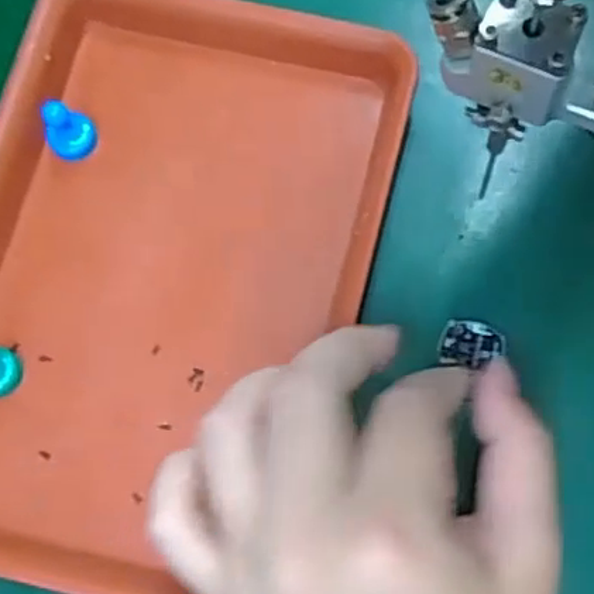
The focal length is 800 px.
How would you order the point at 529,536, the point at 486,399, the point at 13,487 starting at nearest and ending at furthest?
the point at 529,536
the point at 486,399
the point at 13,487

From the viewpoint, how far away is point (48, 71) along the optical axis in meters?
0.351

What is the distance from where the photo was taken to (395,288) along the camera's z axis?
31.7 centimetres

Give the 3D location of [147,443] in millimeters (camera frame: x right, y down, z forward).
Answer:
(-56, 56, 309)

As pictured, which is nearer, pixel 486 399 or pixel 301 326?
pixel 486 399

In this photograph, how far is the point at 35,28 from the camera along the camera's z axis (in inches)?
13.74

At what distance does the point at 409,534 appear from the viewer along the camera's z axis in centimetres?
19.3

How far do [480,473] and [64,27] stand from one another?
0.253 meters

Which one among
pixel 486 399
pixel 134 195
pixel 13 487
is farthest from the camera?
pixel 134 195

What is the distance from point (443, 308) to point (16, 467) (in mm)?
174

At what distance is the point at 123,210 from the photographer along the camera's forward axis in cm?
33.8

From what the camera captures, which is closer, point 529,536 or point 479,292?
point 529,536

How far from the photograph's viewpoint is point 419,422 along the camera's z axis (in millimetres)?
215

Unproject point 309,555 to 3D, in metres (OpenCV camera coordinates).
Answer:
(0.003, 0.065, 0.196)

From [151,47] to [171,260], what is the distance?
0.099 m

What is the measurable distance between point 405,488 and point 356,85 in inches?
7.90

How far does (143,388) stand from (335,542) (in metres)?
0.143

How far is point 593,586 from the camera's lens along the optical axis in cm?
27.9

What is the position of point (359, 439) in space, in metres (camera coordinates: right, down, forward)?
(0.017, 0.038, 0.211)

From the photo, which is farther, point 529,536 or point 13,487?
point 13,487

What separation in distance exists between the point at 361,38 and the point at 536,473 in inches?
7.67

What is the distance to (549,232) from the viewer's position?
31.6 cm

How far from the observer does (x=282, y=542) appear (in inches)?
7.98
